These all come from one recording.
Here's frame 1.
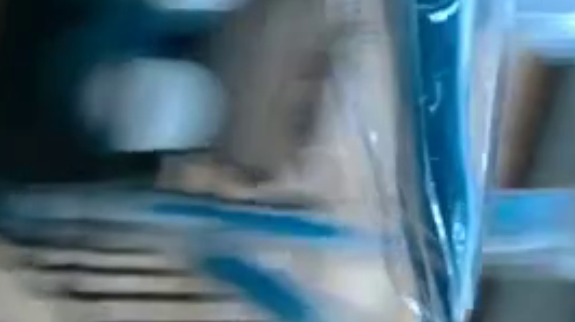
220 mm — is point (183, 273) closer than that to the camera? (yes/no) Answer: No
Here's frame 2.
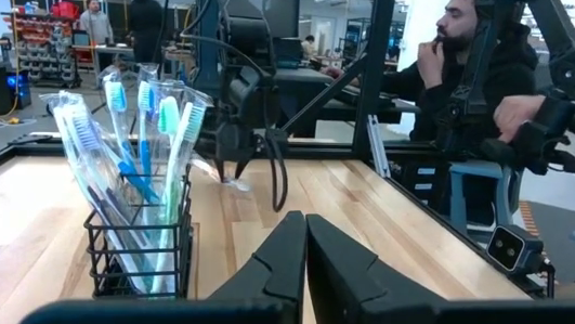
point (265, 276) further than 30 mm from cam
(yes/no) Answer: Yes
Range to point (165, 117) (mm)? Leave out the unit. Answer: 309
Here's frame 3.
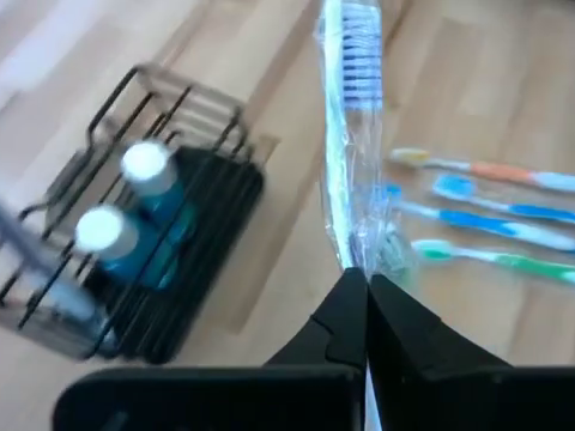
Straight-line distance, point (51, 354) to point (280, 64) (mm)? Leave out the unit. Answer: 294
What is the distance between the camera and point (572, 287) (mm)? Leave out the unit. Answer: 269
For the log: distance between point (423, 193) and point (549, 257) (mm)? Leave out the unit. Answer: 108
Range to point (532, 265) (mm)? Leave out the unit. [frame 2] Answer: 421
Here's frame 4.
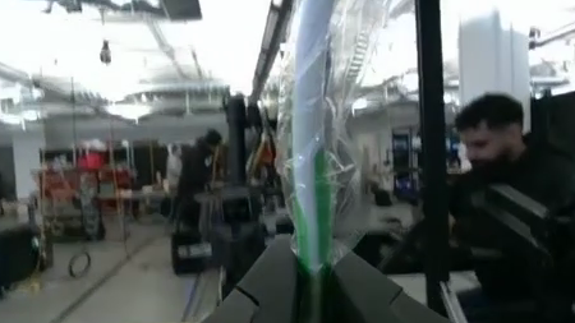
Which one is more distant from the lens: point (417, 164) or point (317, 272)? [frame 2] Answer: point (417, 164)
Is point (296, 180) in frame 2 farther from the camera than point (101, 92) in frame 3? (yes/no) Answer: Yes
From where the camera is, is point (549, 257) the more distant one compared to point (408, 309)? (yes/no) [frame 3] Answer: Yes
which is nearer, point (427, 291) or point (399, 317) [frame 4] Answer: point (399, 317)
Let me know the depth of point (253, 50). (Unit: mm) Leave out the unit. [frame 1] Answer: 298
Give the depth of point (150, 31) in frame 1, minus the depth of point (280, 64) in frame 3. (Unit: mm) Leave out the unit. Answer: -87
